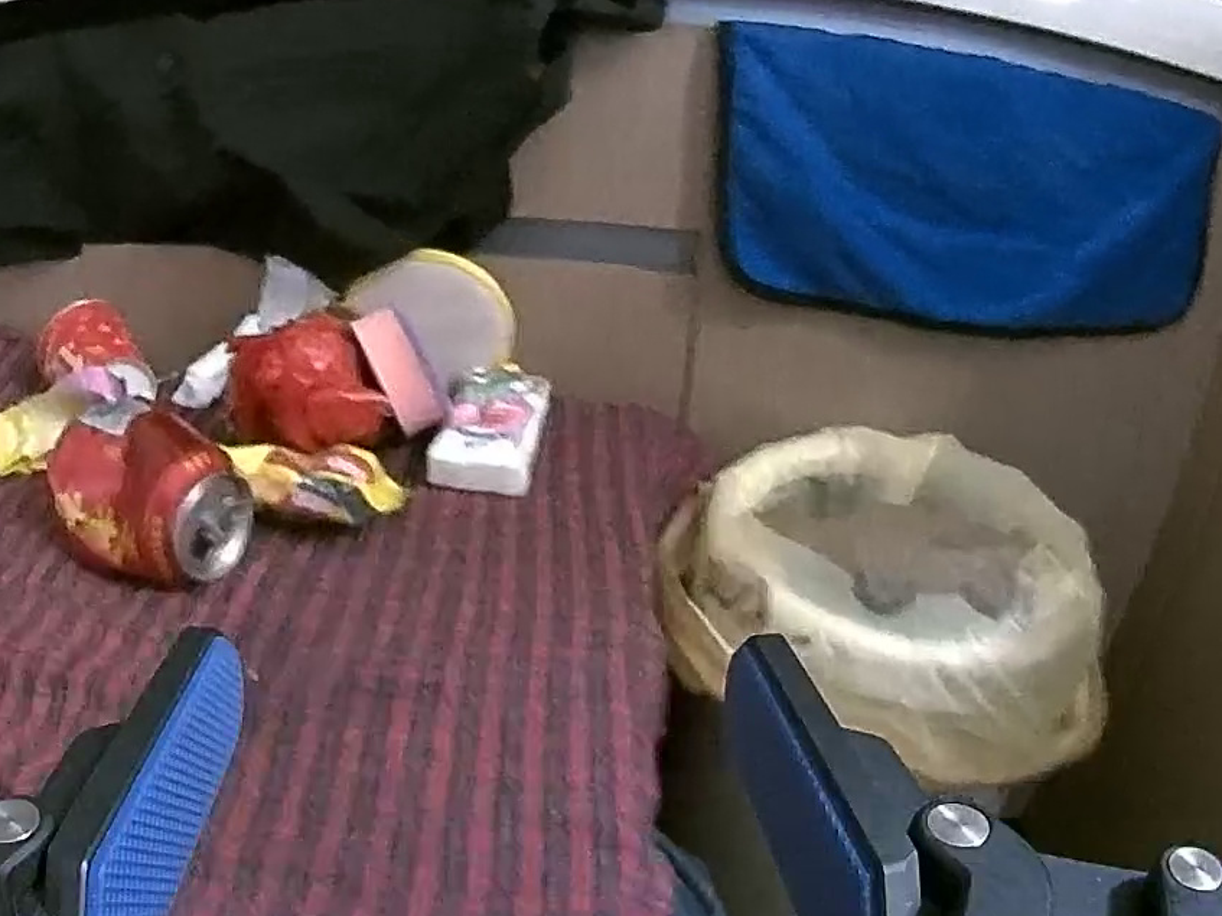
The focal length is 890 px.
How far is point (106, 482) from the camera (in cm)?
40.3
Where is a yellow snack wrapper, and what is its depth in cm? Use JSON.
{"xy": [321, 488], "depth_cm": 42.9}
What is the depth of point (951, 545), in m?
0.394
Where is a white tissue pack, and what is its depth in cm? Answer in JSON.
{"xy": [489, 430], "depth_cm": 50.6}
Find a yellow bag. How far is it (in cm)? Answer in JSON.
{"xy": [898, 589], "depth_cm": 38.5}
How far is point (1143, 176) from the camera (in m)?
0.448
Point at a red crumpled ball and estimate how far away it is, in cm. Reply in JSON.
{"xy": [299, 387], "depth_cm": 45.5}
